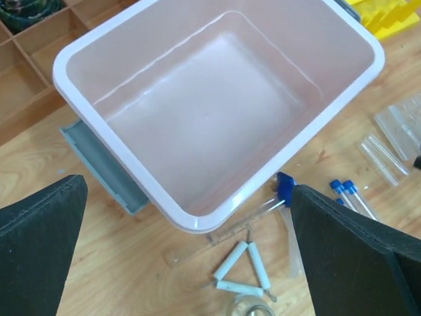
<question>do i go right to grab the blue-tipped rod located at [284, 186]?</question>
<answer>Yes</answer>
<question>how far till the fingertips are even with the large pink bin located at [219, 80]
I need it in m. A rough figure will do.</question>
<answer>0.31 metres</answer>
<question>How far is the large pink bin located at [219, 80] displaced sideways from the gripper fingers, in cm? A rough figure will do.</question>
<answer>Right 4 centimetres</answer>
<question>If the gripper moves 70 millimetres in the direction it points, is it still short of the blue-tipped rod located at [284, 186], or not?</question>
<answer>Yes</answer>
